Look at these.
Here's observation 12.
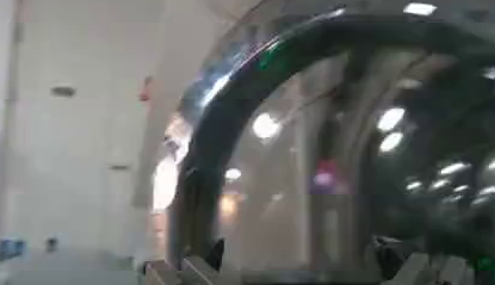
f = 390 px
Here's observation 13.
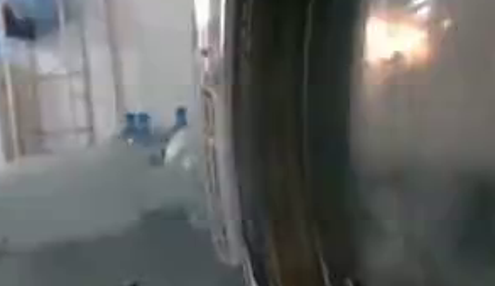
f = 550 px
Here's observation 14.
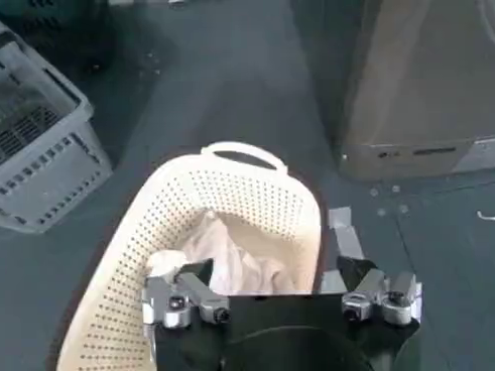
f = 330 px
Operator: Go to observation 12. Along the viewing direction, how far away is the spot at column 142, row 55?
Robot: 11.6 feet
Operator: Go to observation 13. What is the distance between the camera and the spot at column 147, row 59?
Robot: 10.7 feet
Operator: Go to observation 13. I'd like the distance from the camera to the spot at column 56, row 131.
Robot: 10.7 feet
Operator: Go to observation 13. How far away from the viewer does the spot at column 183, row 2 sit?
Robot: 10.5 feet
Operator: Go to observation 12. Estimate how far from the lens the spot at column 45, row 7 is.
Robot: 10.9 feet
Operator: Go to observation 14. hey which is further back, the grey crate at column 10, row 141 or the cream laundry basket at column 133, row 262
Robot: the grey crate
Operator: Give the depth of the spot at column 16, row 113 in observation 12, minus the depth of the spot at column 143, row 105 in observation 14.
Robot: 7.6 feet
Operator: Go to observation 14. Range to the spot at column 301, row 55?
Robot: 2.8 feet
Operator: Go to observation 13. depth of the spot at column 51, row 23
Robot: 10.1 feet
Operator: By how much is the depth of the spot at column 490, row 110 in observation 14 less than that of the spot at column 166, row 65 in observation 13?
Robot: 9.0 feet
